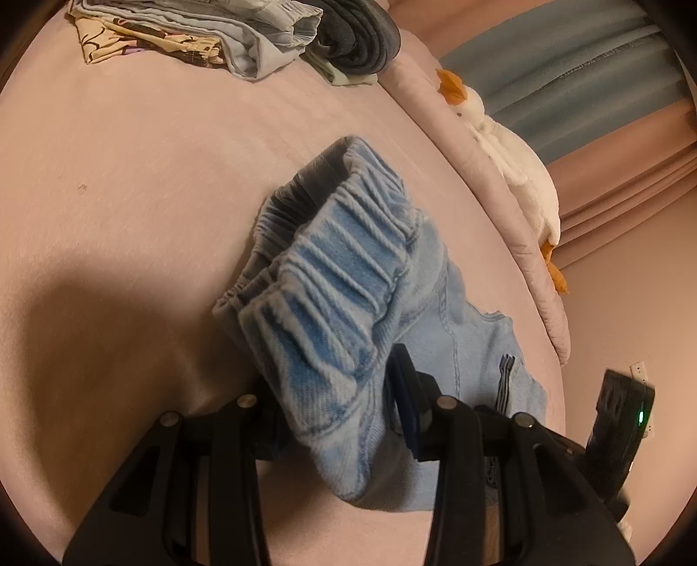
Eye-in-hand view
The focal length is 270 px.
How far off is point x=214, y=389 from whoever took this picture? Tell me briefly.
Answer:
7.6cm from the camera.
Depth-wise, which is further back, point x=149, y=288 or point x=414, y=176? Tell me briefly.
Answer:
Point x=414, y=176 is further.
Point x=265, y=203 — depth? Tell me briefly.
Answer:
Approximately 11.5cm.
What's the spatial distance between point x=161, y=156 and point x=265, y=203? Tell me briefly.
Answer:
roughly 5.7cm
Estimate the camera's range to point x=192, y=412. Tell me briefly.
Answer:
About 6.8cm from the camera.
